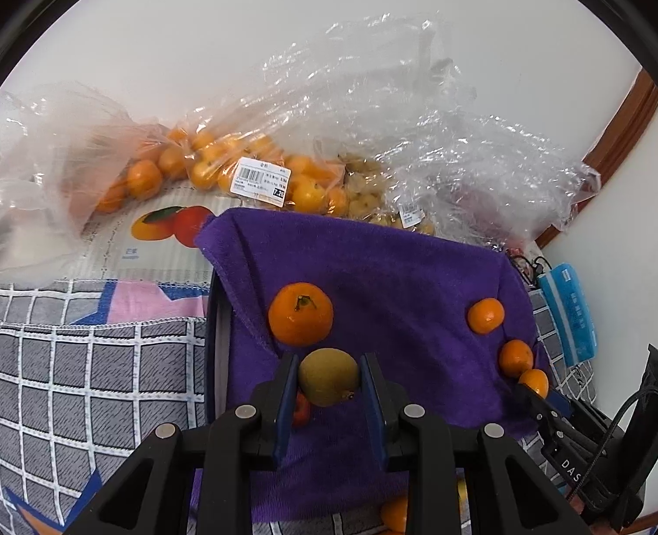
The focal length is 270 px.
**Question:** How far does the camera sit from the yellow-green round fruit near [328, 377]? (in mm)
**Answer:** That's 106 millimeters.

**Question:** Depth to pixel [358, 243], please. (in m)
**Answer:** That's 0.232 meters.

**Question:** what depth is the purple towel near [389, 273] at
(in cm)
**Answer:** Roughly 24.6 centimeters.

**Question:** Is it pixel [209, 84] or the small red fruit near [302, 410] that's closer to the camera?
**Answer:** I'd say the small red fruit near [302, 410].

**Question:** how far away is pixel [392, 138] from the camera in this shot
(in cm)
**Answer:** It's 25.4 centimeters away.

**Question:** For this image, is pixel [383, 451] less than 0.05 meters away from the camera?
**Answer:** no

